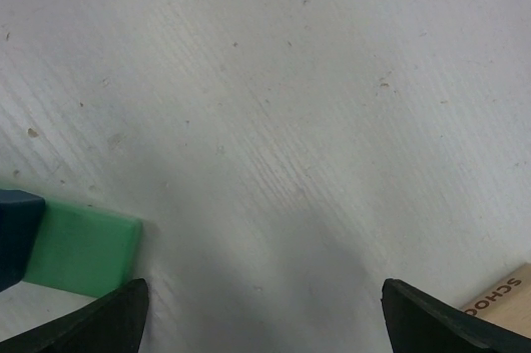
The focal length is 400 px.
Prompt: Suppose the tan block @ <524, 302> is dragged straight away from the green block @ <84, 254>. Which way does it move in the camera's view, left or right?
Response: Right.

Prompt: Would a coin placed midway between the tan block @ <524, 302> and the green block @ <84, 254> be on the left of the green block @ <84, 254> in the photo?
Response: No.

